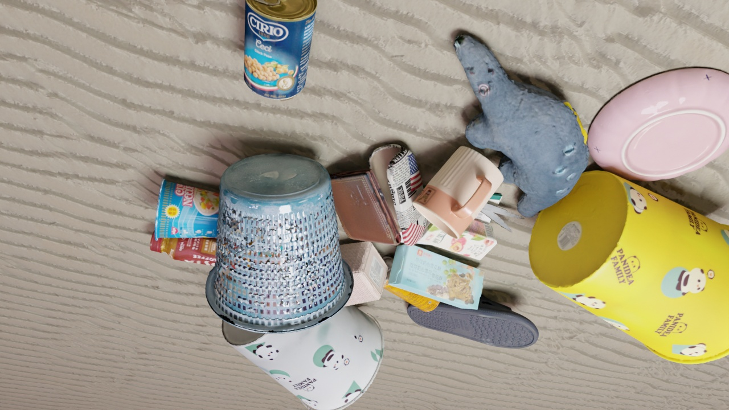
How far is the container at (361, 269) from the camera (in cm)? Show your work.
Edges: (364, 241), (364, 303)
Actual size ≈ 11.0 cm
Size in pixels = 303 − 241 = 62 px
Focal length ≈ 520 px
Distance from the camera = focal length × actual size ÷ size in pixels = 520 × 11.0 ÷ 62 = 92.3 cm
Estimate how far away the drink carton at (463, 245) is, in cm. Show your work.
Edges: (428, 226), (495, 245)
Actual size ≈ 11.4 cm
Size in pixels = √((495 − 428)² + (245 − 226)²) = 70 px
Distance from the camera = focal length × actual size ÷ size in pixels = 520 × 11.4 ÷ 70 = 84.7 cm
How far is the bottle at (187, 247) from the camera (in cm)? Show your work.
Edges: (150, 247), (215, 252)
Actual size ≈ 11.8 cm
Size in pixels = √((215 − 150)² + (252 − 247)²) = 65 px
Distance from the camera = focal length × actual size ÷ size in pixels = 520 × 11.8 ÷ 65 = 94.4 cm
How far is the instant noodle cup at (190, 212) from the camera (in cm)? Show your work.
Edges: (157, 209), (219, 209)
Actual size ≈ 9.9 cm
Size in pixels = 219 − 157 = 62 px
Distance from the camera = focal length × actual size ÷ size in pixels = 520 × 9.9 ÷ 62 = 83.0 cm
